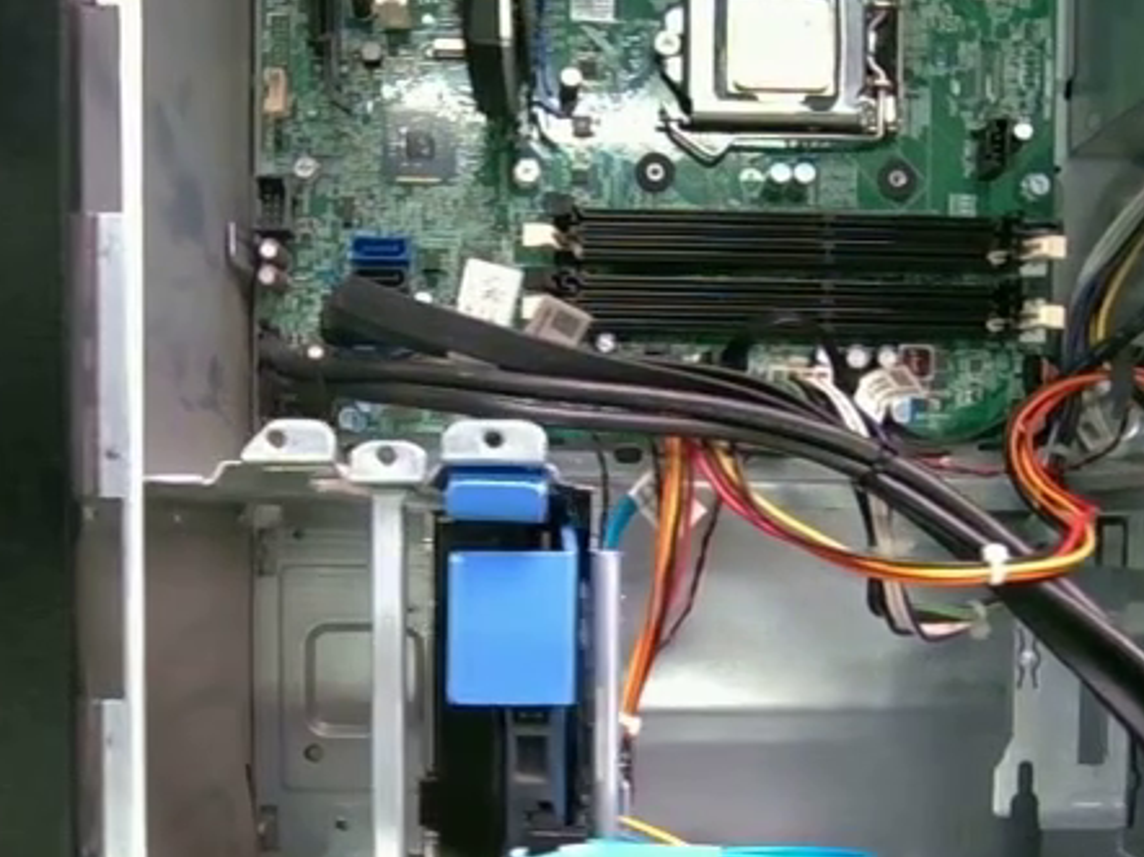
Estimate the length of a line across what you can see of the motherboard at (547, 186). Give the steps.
Real size ≈ 24.0 cm
Endpoints: (260, 186), (1054, 186)
Apparent size = 1054 - 260 = 794 px
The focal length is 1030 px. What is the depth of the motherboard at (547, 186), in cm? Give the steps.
Distance = focal length * real size / apparent size = 1030 * 24.0 / 794 = 31.1 cm
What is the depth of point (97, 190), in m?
0.16
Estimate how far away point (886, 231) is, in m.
0.31
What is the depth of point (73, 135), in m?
0.15
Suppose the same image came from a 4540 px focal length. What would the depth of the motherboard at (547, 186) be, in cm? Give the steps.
Distance = focal length * real size / apparent size = 4540 * 24.0 / 794 = 137.2 cm
